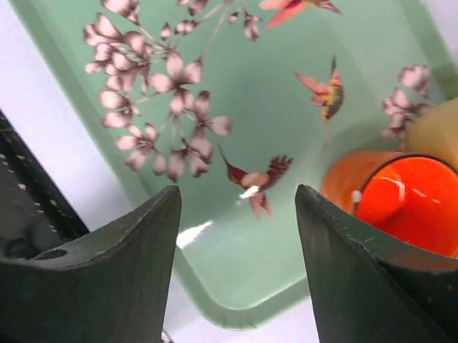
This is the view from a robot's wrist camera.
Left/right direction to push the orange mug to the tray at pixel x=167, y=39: left.
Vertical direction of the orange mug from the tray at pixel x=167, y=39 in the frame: down
